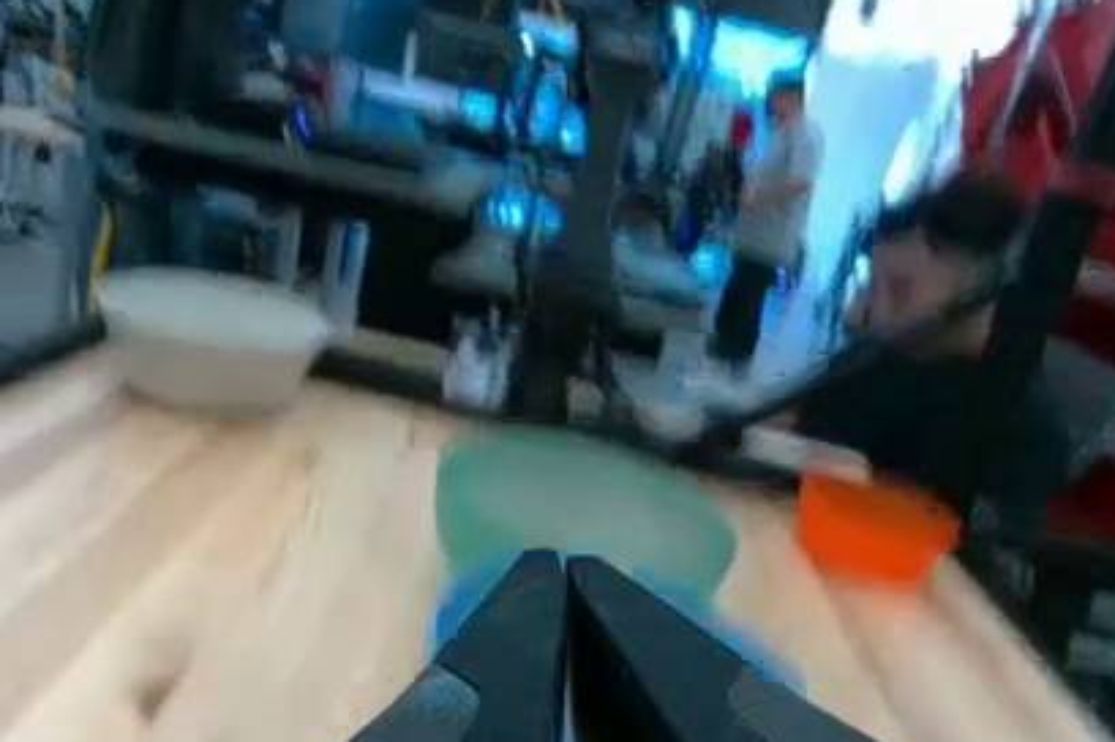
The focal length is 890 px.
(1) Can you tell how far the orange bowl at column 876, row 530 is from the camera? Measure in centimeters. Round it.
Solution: 64 centimeters
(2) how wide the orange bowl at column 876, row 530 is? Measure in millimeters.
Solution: 120 millimeters
